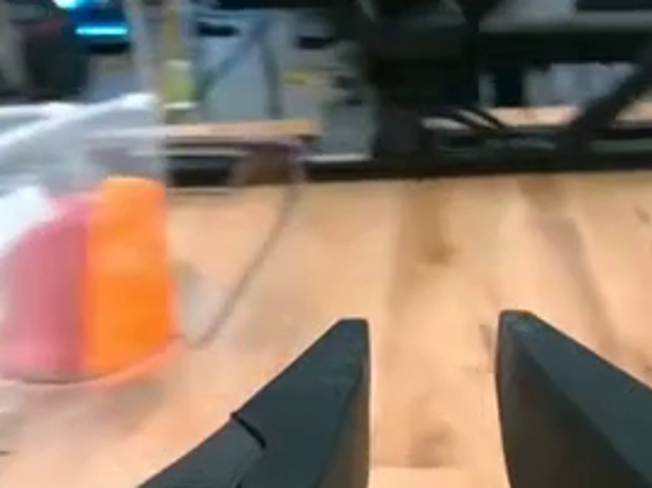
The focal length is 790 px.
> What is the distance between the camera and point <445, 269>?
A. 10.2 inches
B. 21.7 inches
B.
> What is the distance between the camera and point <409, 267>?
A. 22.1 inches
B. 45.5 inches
A.
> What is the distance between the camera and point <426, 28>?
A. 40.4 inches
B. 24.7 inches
B.
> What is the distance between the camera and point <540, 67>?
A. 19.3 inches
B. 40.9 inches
B.
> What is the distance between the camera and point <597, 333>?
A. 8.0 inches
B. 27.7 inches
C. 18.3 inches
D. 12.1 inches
C.
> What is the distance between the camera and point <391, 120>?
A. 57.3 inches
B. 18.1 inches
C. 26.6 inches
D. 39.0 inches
C.
